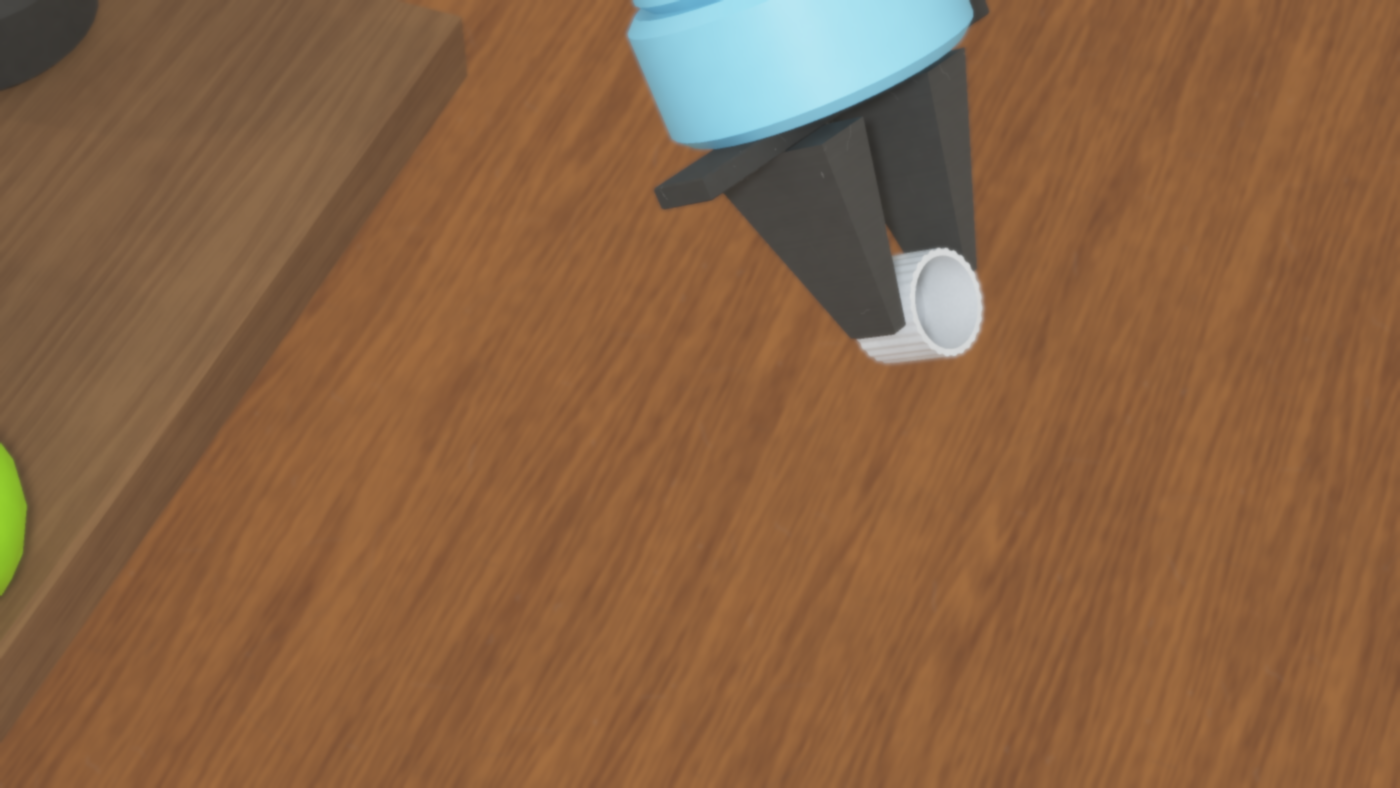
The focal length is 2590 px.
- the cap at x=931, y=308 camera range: 674 mm
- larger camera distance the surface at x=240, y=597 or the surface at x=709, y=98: the surface at x=240, y=597
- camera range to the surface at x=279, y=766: 1649 mm
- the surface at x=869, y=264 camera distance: 632 mm
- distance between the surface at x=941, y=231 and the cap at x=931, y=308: 22 mm
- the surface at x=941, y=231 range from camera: 663 mm
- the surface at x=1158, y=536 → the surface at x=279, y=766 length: 610 mm
